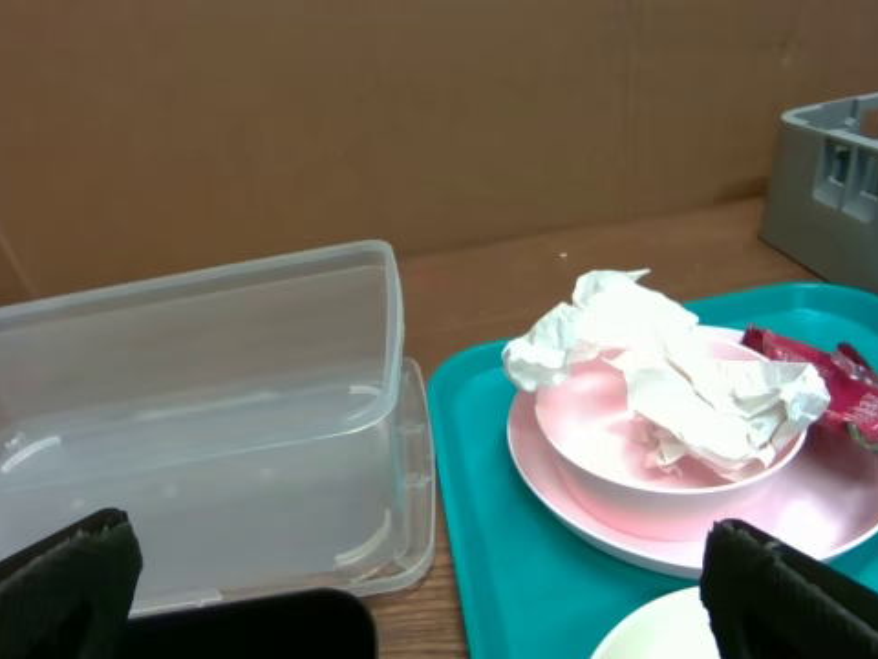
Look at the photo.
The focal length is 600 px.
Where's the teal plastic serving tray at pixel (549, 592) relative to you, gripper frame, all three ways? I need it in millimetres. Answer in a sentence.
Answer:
That's 57 millimeters right, 146 millimeters down and 113 millimeters forward.
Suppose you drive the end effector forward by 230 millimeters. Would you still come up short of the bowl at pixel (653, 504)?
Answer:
No.
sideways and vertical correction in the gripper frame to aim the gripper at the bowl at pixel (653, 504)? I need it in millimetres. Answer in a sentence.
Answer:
The alignment correction needed for the bowl at pixel (653, 504) in the gripper frame is 94 millimeters right and 96 millimeters down.
